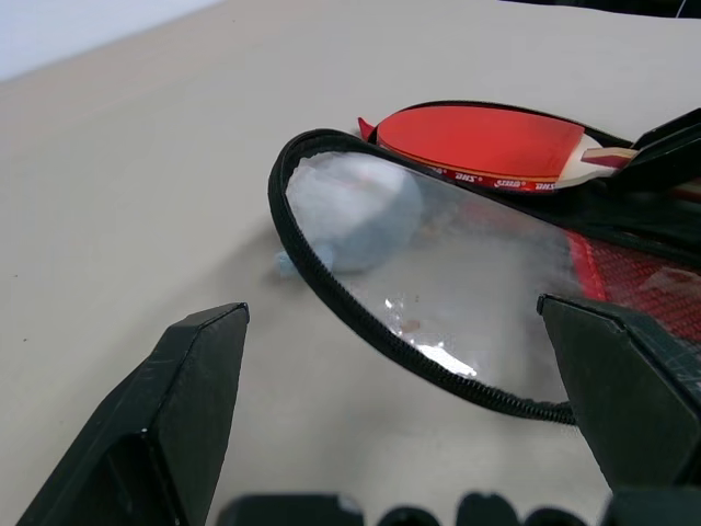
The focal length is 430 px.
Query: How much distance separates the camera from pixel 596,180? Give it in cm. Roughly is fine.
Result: 25 centimeters
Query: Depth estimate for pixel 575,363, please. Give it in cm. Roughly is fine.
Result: 9 centimeters
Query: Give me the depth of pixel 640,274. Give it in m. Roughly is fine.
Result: 0.20 meters
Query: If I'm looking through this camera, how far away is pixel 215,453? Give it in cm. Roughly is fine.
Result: 8 centimeters
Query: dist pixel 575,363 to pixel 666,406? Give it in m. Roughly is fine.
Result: 0.03 meters
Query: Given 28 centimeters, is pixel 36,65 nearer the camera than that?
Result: No
